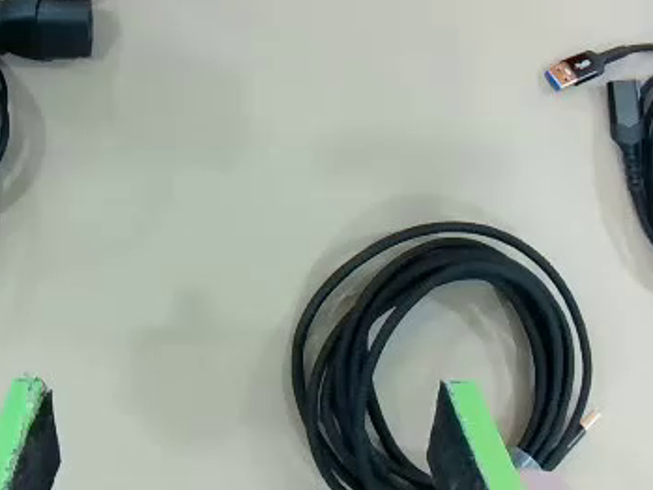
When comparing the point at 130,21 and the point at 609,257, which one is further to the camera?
the point at 609,257

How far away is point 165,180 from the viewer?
0.815ft

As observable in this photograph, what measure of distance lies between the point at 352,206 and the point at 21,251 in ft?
0.427

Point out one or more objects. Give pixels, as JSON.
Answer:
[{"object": "thin coil", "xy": [446, 367]}]

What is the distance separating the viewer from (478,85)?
297mm

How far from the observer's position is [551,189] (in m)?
0.305

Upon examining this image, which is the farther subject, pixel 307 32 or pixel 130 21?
pixel 307 32

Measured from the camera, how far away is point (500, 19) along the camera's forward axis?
1.001ft

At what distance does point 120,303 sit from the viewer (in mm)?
239

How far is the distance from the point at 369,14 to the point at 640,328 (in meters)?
0.203

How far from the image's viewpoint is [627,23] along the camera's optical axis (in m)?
0.334

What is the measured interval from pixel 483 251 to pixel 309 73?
0.101 m

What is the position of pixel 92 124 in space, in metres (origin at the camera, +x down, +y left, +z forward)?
(-0.046, 0.087, 0.241)

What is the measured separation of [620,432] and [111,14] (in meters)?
0.304

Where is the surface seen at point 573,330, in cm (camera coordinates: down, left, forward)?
(4.0, -11.6, 30.1)

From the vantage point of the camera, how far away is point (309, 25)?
0.273 m

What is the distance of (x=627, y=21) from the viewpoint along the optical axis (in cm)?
33.4

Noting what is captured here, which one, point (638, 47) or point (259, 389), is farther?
point (638, 47)
